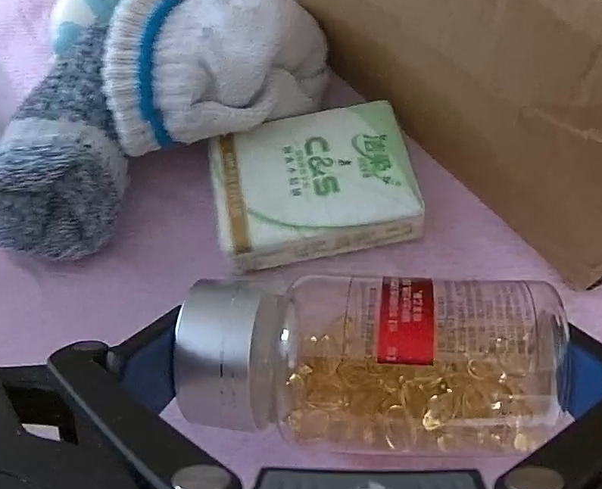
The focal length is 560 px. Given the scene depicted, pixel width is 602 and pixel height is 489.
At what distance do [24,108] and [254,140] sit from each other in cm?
8.1

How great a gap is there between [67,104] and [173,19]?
4.4 cm

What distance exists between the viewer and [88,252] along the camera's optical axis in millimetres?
184

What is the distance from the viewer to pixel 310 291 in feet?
0.410

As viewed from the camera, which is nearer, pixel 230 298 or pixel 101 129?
pixel 230 298

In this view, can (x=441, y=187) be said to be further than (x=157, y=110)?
Yes

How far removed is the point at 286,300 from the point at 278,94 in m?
0.076

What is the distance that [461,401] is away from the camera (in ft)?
0.357

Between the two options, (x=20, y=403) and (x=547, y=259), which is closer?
(x=20, y=403)

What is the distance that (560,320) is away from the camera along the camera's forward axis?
0.111 metres

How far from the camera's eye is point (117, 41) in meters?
0.160

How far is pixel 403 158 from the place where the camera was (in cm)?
17.4

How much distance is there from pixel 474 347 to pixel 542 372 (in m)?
0.016

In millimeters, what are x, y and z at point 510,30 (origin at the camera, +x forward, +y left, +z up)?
(112, -46, 47)

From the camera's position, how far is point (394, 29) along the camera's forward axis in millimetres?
151

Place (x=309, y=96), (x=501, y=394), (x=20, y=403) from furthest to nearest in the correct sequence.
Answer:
(x=309, y=96) > (x=501, y=394) > (x=20, y=403)

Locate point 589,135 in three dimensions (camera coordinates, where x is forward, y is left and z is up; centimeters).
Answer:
(11.5, -6.5, 2.4)

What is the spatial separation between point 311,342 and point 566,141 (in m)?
0.077

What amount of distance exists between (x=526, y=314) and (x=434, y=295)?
0.067ft

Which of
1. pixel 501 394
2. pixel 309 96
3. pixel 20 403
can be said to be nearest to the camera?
pixel 20 403

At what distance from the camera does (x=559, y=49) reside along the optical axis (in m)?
0.104

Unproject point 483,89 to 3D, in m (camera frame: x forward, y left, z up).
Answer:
(0.136, -0.047, 0.040)

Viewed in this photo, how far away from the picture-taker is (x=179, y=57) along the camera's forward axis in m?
0.157
